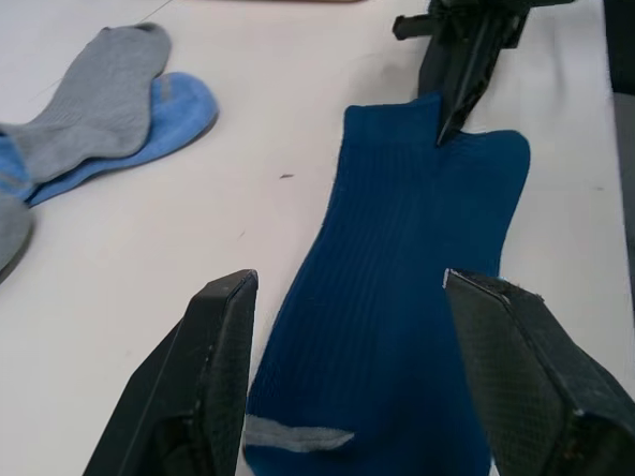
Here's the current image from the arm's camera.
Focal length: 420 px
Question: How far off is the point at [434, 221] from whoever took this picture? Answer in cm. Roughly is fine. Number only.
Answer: 19

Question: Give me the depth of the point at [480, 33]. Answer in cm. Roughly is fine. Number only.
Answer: 22

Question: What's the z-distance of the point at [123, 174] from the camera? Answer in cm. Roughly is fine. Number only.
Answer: 24

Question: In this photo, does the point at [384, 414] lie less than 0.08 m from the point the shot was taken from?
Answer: no

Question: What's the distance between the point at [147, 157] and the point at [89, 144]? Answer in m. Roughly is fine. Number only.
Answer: 0.03

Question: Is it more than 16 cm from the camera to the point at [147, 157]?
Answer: yes

